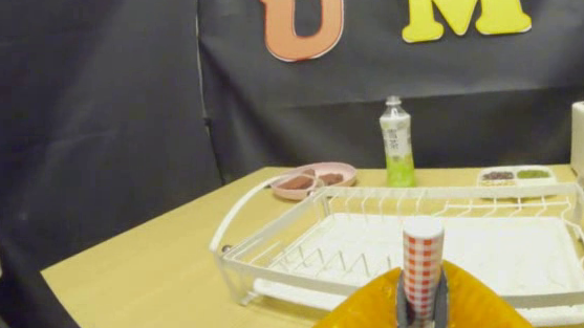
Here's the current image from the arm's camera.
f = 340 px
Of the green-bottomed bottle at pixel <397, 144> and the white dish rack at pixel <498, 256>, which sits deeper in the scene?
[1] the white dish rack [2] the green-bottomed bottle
[2]

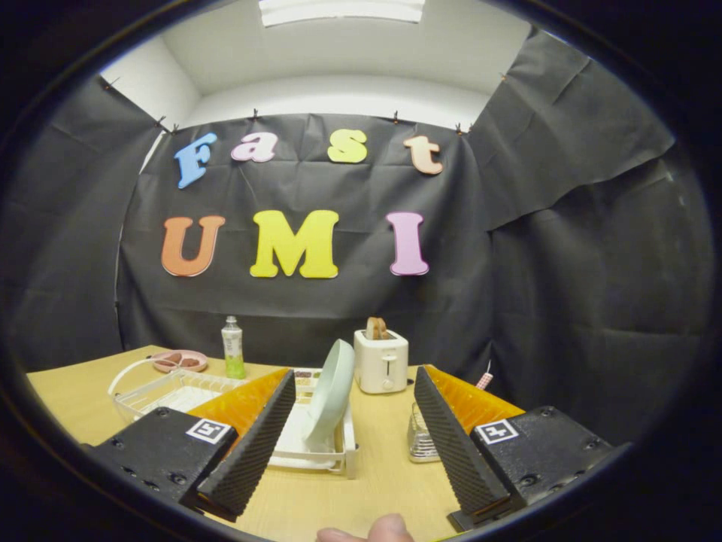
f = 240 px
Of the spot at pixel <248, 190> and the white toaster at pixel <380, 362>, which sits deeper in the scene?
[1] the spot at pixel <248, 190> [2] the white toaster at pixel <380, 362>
[1]

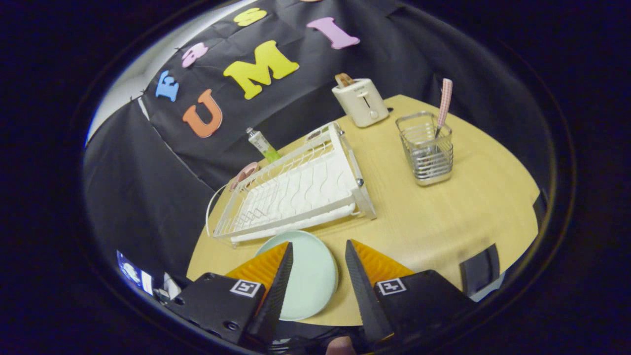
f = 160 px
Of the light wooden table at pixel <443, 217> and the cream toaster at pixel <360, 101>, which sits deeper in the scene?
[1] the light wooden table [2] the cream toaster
[2]

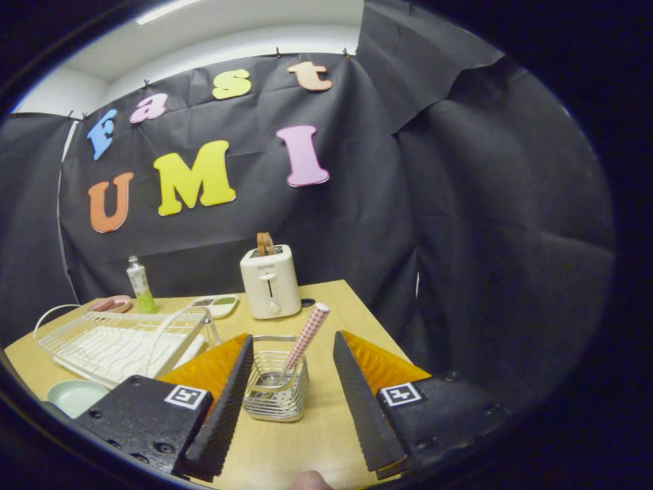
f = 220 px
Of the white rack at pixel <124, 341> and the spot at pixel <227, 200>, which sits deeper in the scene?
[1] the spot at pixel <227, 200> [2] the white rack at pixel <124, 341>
[1]

